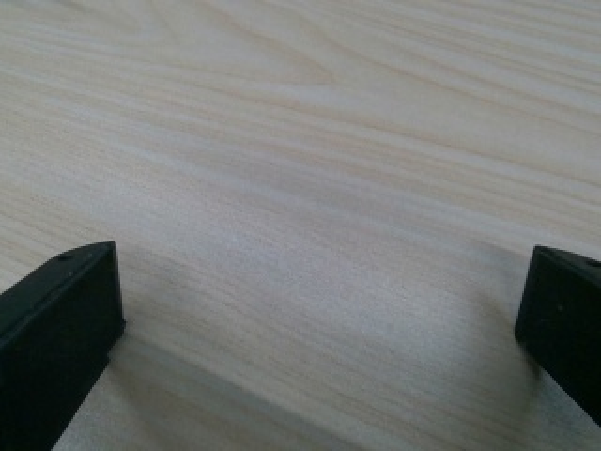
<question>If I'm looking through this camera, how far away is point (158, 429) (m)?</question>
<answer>Around 0.088 m</answer>
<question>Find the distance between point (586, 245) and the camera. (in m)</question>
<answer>Around 0.113 m</answer>
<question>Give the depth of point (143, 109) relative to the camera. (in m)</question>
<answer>Around 0.126 m</answer>
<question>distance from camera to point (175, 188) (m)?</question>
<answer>Around 0.114 m</answer>
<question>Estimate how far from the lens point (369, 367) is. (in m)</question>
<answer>Around 0.096 m</answer>
